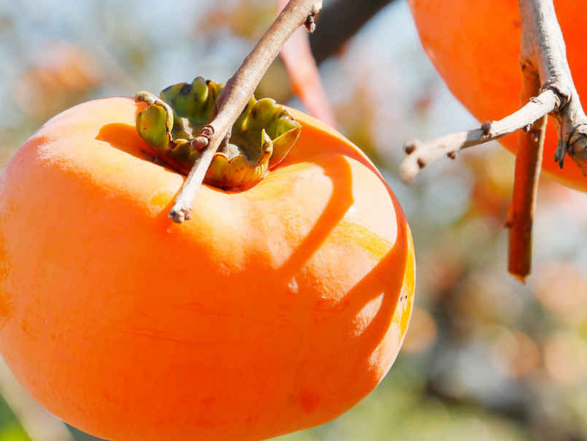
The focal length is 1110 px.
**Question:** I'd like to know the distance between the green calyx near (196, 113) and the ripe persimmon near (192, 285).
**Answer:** 4 cm

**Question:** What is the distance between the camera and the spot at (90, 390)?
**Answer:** 20 cm

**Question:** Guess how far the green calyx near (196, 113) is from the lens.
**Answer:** 22 cm

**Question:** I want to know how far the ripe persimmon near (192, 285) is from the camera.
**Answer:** 19 cm

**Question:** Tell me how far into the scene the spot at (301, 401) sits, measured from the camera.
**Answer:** 21 cm

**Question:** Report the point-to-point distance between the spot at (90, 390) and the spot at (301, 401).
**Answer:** 4 cm

